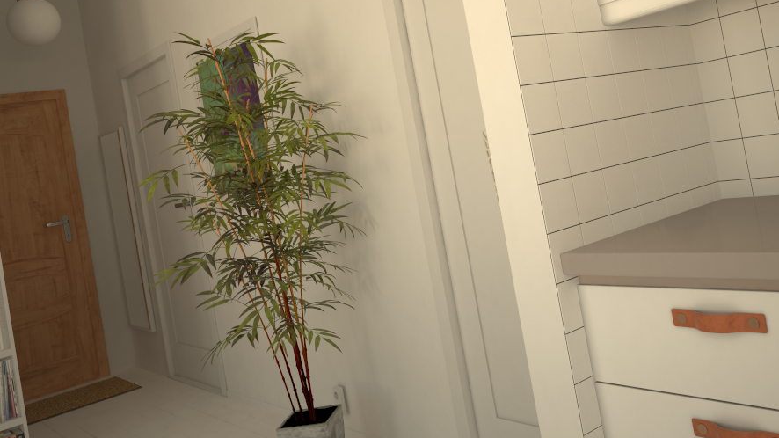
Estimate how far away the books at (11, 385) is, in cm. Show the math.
Opposite edges: (9, 359), (12, 418)
Real size ~ 26.5 cm
Size in pixels = sqrt((12 - 9)**2 + (418 - 359)**2) = 59 px
Focal length ~ 780 px
Distance from the camera = focal length * real size / size in pixels = 780 * 26.5 / 59 = 350.3 cm
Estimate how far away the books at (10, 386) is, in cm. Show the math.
Opposite edges: (6, 359), (11, 418)
Real size ~ 27.0 cm
Size in pixels = sqrt((11 - 6)**2 + (418 - 359)**2) = 59 px
Distance from the camera = focal length * real size / size in pixels = 780 * 27.0 / 59 = 356.9 cm
